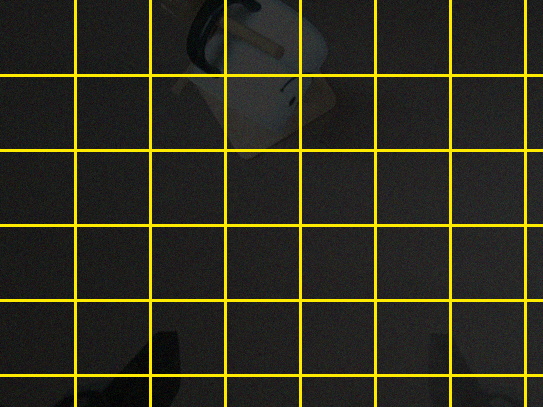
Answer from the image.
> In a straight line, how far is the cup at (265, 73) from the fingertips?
Roughly 9 in.
